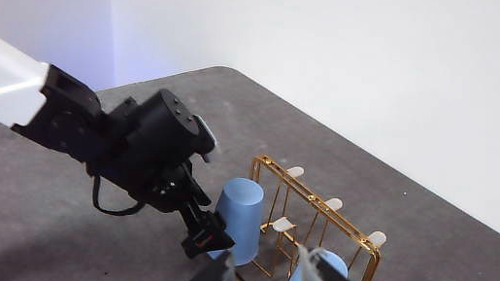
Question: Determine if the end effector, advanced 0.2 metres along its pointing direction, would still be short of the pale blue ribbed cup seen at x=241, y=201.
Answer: Yes.

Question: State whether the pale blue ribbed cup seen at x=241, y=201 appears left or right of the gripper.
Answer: left

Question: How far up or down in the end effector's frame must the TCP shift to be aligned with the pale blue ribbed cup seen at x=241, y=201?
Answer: Down 0.152 metres.

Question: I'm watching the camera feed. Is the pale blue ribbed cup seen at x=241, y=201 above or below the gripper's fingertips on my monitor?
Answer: Above.

